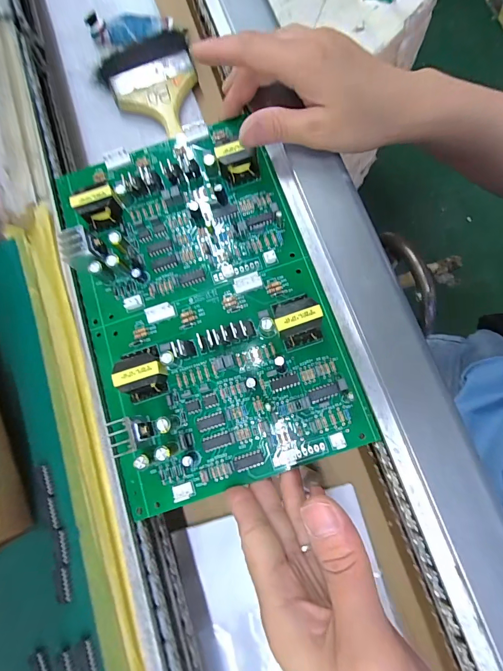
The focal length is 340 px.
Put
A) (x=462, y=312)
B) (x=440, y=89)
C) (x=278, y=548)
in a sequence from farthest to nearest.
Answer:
(x=462, y=312) → (x=440, y=89) → (x=278, y=548)

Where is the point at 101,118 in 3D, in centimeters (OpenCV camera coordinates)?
(-17.2, -24.8, 39.3)

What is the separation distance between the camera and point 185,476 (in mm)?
222

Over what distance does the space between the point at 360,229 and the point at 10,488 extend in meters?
0.267

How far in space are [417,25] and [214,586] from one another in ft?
2.971

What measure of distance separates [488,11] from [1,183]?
1.785m

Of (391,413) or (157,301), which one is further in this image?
(157,301)

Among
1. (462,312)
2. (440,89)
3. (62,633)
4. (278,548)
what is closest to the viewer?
(278,548)

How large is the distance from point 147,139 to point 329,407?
0.357m

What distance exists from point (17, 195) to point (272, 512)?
28.8 centimetres

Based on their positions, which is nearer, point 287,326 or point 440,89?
point 287,326

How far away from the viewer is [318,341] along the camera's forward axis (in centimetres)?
23.1

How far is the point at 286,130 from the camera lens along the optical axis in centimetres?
22.6

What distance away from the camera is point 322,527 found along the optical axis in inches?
5.66

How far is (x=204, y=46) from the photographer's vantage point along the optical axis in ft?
0.736

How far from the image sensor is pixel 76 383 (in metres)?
0.229

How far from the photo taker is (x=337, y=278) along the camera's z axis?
0.229m

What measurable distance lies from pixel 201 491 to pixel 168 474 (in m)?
0.024

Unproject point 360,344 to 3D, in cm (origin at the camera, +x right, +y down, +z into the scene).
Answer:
(7.0, 0.6, 22.1)

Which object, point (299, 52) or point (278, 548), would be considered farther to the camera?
point (299, 52)

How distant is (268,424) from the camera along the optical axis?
22.4 cm

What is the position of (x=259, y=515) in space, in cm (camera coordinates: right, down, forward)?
(0.4, 9.9, 19.0)

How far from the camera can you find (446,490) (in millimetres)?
197
